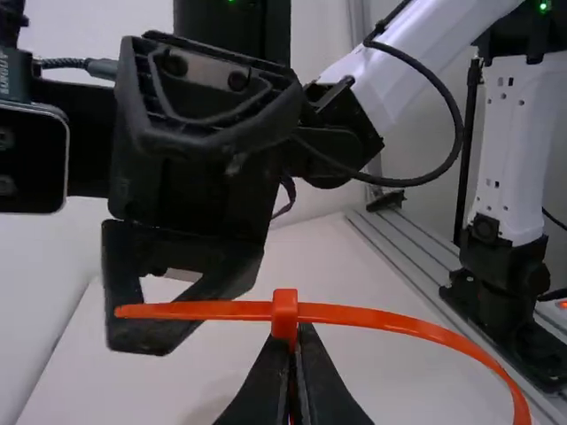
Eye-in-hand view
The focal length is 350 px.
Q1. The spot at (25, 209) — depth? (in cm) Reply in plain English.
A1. Along the camera's viewing axis, the spot at (25, 209) is 14.1 centimeters out.

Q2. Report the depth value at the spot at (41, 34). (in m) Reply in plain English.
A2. Along the camera's viewing axis, the spot at (41, 34) is 0.667 meters out.

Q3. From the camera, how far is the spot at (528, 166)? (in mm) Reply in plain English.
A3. From the lens, the spot at (528, 166) is about 355 millimeters away.

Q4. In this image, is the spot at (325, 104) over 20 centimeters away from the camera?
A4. Yes.

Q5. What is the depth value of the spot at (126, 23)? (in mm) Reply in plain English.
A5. The spot at (126, 23) is at a depth of 694 millimeters.

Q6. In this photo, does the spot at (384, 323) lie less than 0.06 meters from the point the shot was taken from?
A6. No.

